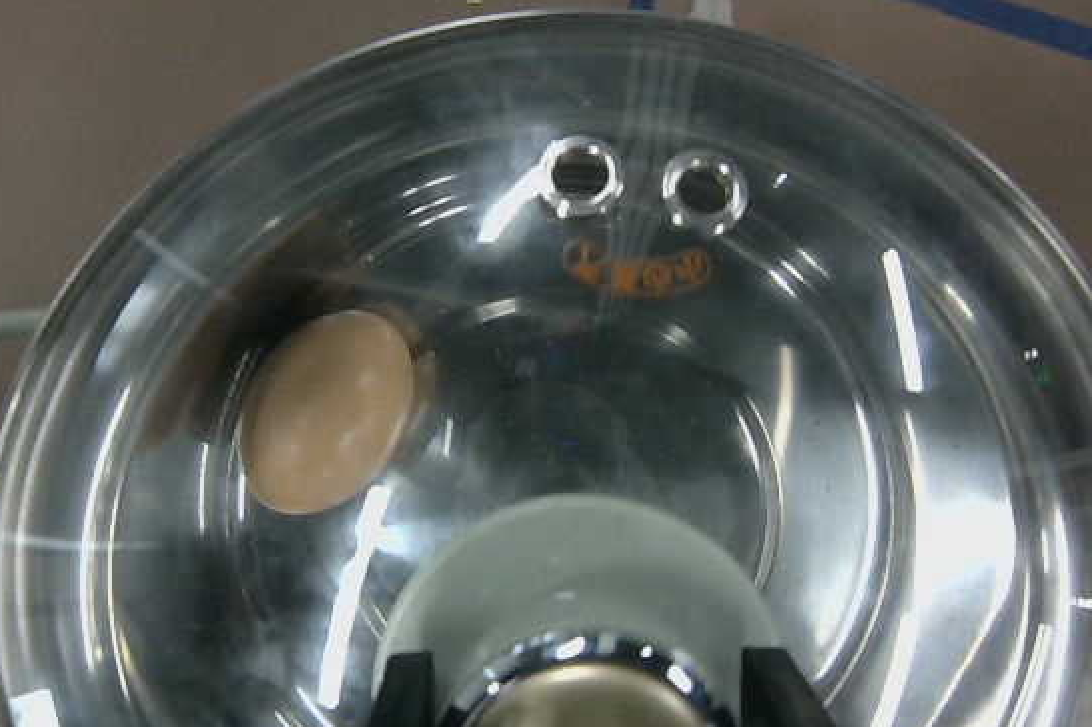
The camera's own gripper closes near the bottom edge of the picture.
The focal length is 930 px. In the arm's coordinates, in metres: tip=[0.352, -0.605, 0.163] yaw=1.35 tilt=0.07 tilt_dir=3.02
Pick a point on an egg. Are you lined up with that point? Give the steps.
Egg: at (329, 395)
Spot straight below the gripper: (587, 699)
Error right in the image ≈ -0.061 m
Error up in the image ≈ 0.048 m
Image right, in the arm's axes = (cos(yaw), sin(yaw)) = (cos(1.35), sin(1.35)) = (0.219, 0.976)
Image up, in the arm's axes = (-sin(yaw), cos(yaw)) = (-0.976, 0.219)
Move = error right * image right + error up * image up = -0.061 * (0.219, 0.976) + 0.048 * (-0.976, 0.219) = (-0.060, -0.049) m
New position = tip + move = (0.352, -0.605) + (-0.060, -0.049) = (0.292, -0.654) m
Distance to move = sqrt((-0.060)^2 + (-0.049)^2) = 0.077 m
Lined up (within 0.02 m)? 0.077 >= 0.02, so no
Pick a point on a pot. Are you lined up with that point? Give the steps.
Pot: at (668, 269)
Spot straight below the gripper: (587, 699)
Error right in the image ≈ 0.029 m
Error up in the image ≈ 0.079 m
Image right, in the arm's axes = (cos(yaw), sin(yaw)) = (cos(1.35), sin(1.35)) = (0.219, 0.976)
Image up, in the arm's axes = (-sin(yaw), cos(yaw)) = (-0.976, 0.219)
Move = error right * image right + error up * image up = 0.029 * (0.219, 0.976) + 0.079 * (-0.976, 0.219) = (-0.071, 0.046) m
New position = tip + move = (0.352, -0.605) + (-0.071, 0.046) = (0.281, -0.559) m
Distance to move = sqrt((-0.071)^2 + 0.046^2) = 0.085 m
Lined up (within 0.02 m)? 0.085 >= 0.02, so no
